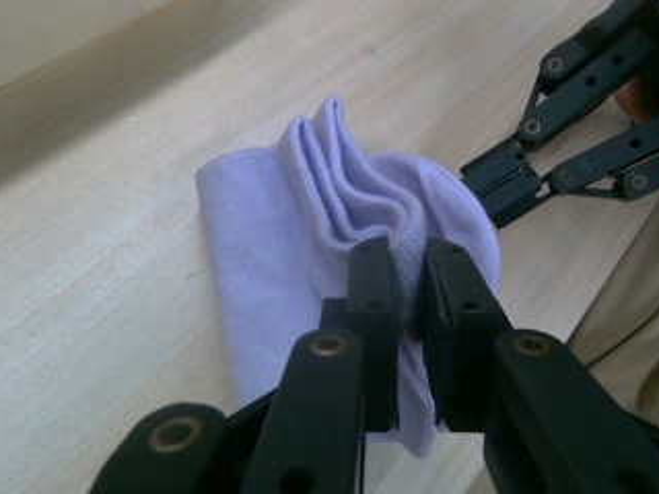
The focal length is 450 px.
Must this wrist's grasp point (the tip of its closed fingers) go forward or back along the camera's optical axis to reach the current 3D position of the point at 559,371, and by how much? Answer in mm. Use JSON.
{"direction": "back", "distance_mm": 51}

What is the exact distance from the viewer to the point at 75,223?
149 millimetres

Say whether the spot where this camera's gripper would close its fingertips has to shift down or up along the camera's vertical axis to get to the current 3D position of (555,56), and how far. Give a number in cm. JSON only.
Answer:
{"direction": "up", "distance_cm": 7.2}

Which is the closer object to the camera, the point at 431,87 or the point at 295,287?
the point at 295,287

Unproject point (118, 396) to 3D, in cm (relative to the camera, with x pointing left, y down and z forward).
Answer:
(6.4, 4.6, 14.1)

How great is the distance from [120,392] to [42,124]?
0.091 m

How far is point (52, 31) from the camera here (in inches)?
6.08

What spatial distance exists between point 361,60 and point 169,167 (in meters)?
0.095

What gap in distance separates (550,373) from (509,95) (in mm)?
190

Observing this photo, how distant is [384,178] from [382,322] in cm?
6.7

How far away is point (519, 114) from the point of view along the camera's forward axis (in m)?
0.214

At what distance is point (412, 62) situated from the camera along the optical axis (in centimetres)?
20.3

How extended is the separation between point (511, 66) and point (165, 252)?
0.612ft

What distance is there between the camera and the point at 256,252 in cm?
13.5

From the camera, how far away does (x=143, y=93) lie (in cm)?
16.5

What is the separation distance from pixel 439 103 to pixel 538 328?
11.0 centimetres

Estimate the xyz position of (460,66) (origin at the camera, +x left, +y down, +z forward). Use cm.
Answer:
(-6.3, -8.7, 21.0)

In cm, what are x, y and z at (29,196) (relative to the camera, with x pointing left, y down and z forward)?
(9.4, -1.6, 14.7)

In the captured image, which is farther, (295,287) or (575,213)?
(575,213)

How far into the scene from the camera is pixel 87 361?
0.141 metres

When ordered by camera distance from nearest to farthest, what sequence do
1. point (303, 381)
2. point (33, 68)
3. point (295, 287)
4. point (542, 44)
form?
point (303, 381) < point (295, 287) < point (33, 68) < point (542, 44)

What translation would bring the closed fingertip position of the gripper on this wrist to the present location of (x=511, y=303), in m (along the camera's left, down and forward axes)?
(-0.060, 0.018, 0.076)

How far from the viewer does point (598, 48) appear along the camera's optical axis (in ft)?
0.470

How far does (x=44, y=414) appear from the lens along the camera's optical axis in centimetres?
13.5

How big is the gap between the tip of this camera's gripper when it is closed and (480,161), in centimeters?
7.4

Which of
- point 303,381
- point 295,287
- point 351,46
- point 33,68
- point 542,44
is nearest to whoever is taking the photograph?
point 303,381

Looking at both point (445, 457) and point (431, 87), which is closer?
point (445, 457)
